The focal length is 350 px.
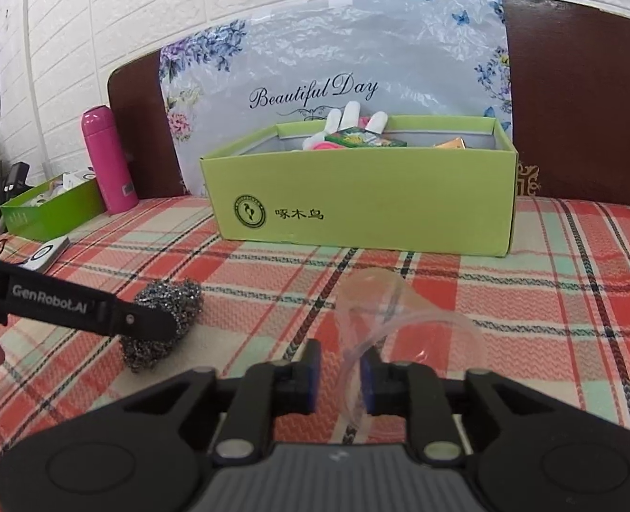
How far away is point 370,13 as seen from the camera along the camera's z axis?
33.3cm

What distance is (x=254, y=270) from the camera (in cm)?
29.9

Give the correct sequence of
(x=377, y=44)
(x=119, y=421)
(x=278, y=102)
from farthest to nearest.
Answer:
(x=278, y=102), (x=377, y=44), (x=119, y=421)

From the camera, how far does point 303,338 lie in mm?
218

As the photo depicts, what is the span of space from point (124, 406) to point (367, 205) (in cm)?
24.0

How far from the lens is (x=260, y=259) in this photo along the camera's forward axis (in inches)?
12.32

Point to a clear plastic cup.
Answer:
[384,325]

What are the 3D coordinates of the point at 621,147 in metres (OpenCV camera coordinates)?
(0.359, -0.131, 0.284)

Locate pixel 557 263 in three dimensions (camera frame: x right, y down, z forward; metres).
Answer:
(0.196, 0.005, 0.238)

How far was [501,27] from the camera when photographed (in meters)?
0.286

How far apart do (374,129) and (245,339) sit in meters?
0.263

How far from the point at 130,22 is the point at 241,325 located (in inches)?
23.02

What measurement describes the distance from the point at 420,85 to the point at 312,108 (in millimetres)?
136

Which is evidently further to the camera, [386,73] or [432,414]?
[386,73]

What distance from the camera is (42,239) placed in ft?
1.613

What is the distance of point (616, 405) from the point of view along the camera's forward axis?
123 mm

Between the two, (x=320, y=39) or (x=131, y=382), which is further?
(x=320, y=39)

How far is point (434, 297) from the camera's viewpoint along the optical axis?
0.234 meters
